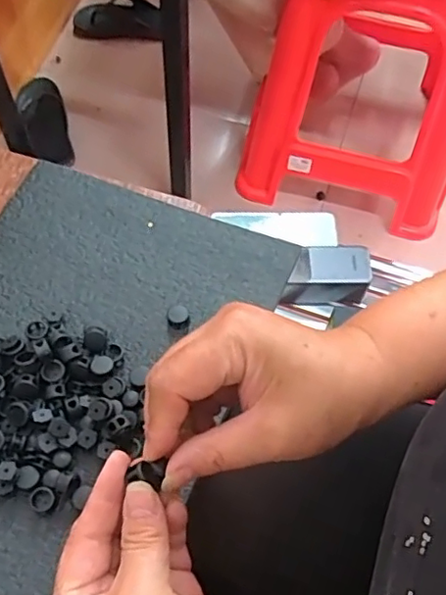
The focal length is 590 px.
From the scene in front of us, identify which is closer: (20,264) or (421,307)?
(421,307)

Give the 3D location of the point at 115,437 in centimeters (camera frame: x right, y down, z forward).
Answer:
(-7.4, 9.7, 39.7)

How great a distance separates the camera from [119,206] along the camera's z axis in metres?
0.53

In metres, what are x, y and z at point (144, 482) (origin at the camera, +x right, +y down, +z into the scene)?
(-0.036, 0.087, 0.265)

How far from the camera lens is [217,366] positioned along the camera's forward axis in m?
0.26

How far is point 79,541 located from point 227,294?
25.7 cm

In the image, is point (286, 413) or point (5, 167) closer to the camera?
point (286, 413)

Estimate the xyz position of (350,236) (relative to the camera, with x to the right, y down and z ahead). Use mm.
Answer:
(246, -110, 1184)

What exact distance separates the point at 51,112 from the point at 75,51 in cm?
20.9

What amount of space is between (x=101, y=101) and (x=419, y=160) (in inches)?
27.87

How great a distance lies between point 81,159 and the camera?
1.34 m

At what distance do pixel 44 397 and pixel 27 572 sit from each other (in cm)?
12.0

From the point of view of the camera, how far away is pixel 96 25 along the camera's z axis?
1.56 meters

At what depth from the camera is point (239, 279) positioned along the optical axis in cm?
48.6

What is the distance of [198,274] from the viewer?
488mm

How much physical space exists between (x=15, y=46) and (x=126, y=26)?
0.28 metres

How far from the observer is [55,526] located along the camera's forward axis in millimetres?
381

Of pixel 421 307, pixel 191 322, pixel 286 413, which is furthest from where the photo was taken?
pixel 191 322

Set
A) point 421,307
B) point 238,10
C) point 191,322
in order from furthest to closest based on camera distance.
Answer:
1. point 238,10
2. point 191,322
3. point 421,307

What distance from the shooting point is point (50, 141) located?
4.264 ft

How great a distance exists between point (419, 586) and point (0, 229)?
445 millimetres

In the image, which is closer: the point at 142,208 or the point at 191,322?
the point at 191,322

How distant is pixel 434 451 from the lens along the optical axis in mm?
227
